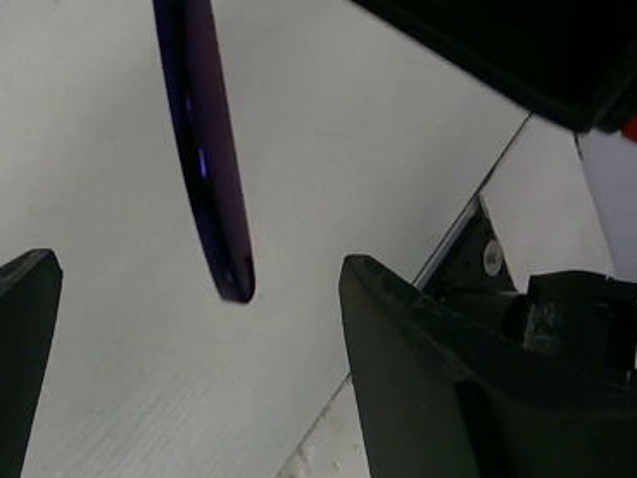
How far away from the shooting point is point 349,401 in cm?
44.9

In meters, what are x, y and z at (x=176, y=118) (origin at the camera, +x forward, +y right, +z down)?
(0.119, -0.026, -0.022)

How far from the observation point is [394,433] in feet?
0.356

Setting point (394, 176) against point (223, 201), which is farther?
point (394, 176)

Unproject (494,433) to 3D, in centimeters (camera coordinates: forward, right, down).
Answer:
(7.0, 1.7, 1.9)

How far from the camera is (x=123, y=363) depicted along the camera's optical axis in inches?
12.55

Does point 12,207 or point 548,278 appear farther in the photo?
point 548,278

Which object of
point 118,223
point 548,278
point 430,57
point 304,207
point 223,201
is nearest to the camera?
point 223,201

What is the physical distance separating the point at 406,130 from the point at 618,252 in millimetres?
397

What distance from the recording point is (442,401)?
85 mm

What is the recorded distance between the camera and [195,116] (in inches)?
4.67

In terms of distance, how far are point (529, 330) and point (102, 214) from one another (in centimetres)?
29.1

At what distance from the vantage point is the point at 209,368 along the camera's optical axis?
0.360m

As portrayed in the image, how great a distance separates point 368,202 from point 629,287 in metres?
0.160

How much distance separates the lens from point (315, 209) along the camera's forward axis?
1.379ft

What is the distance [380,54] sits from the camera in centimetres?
46.8

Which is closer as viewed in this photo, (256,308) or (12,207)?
(12,207)

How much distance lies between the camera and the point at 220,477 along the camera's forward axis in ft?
1.207

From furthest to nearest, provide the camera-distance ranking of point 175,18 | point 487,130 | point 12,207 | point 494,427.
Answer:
point 487,130, point 12,207, point 175,18, point 494,427

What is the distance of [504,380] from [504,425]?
0.051 ft

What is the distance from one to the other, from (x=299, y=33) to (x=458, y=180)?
0.662 feet

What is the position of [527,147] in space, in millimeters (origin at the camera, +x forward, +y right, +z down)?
(633, 186, -84)

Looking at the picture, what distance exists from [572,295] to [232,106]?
23.5 cm
